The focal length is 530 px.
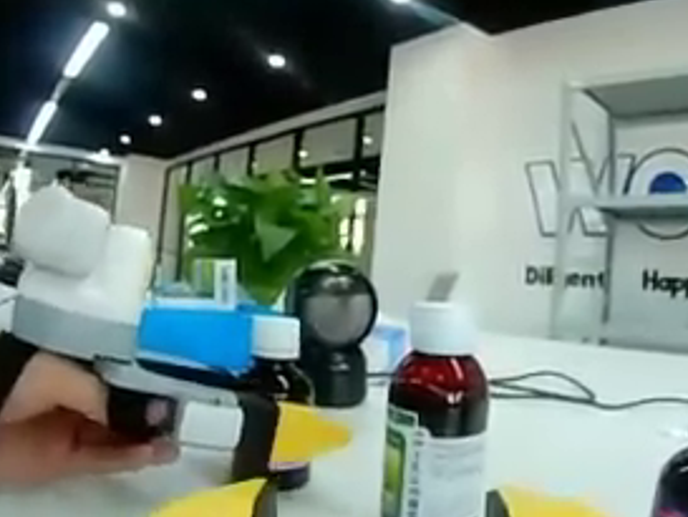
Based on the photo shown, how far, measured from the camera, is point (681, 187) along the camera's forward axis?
226.5cm

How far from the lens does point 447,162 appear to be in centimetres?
342.3

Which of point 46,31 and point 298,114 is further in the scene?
point 298,114

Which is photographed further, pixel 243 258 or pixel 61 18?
pixel 61 18

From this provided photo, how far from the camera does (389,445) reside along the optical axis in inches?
9.41

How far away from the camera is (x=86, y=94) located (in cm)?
535.6

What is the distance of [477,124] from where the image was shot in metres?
3.269

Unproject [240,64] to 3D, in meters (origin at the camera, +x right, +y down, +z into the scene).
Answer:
(-0.957, -1.731, 4.534)

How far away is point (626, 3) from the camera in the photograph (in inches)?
101.71

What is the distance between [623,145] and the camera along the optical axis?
252.6 centimetres

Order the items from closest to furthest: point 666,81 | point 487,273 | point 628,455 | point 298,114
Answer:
point 628,455 → point 666,81 → point 487,273 → point 298,114

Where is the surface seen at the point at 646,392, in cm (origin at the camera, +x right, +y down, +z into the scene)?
(36.2, 16.7, 55.9)

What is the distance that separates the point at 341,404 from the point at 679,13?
2.906 m

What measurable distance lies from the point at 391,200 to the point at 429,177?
0.364 m

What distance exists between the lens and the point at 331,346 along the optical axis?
50.2cm

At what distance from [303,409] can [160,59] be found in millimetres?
4922

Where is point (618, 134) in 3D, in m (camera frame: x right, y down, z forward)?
(1.470, -0.663, 2.550)

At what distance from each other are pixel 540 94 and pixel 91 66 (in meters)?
4.193

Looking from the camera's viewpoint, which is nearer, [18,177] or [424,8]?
[424,8]

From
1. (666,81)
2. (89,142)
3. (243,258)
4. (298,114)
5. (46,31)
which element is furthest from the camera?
(89,142)

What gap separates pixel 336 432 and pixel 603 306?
2.606 metres

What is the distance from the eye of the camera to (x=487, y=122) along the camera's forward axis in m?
3.221

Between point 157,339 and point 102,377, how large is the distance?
0.297 metres
